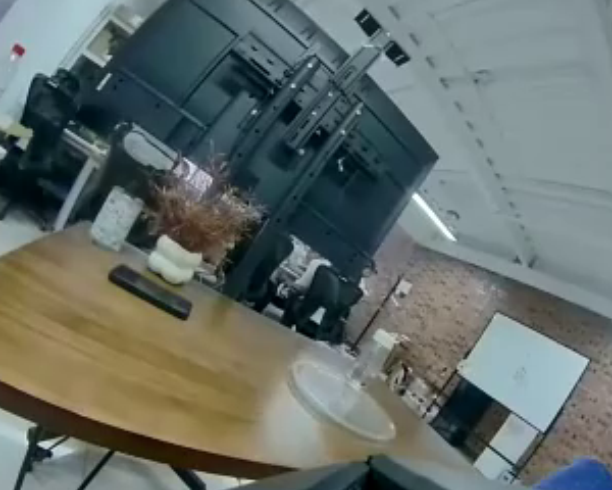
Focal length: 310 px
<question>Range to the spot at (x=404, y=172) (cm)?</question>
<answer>128.0</answer>
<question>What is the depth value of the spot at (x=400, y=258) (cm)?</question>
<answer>516.6</answer>
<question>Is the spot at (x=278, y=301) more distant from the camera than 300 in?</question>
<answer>no</answer>
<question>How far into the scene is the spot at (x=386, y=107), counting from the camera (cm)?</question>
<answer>123.4</answer>
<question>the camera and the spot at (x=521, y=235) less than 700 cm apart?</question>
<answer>yes</answer>
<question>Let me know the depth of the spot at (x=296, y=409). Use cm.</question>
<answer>44.0</answer>
